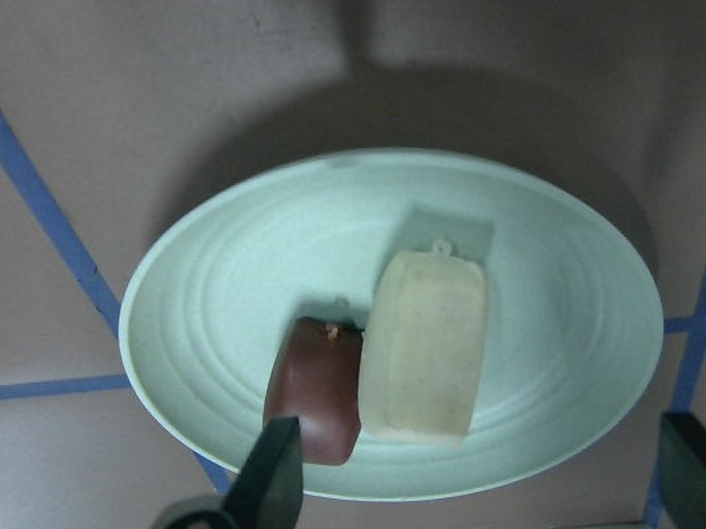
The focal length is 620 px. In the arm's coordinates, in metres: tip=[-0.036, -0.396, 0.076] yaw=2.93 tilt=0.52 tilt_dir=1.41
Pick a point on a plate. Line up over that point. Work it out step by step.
Plate: at (299, 241)
Going straight down, the gripper lands at: (460, 283)
Error right in the picture ≈ -0.056 m
Error up in the picture ≈ 0.003 m
Picture right, in the arm's axes = (cos(yaw), sin(yaw)) = (cos(2.93), sin(2.93)) = (-0.978, 0.210)
Picture up, in the arm's axes = (-sin(yaw), cos(yaw)) = (-0.210, -0.978)
Move = error right × picture right + error up × picture up = -0.056 × (-0.978, 0.210) + 0.003 × (-0.210, -0.978) = (0.054, -0.015) m
Goal = tip + move = (-0.036, -0.396) + (0.054, -0.015) = (0.018, -0.411) m
Length of the move = √(0.054² + (-0.015)²) = 0.056 m
Lined up before moving (within 0.02 m)? 0.056 ≥ 0.02, so no
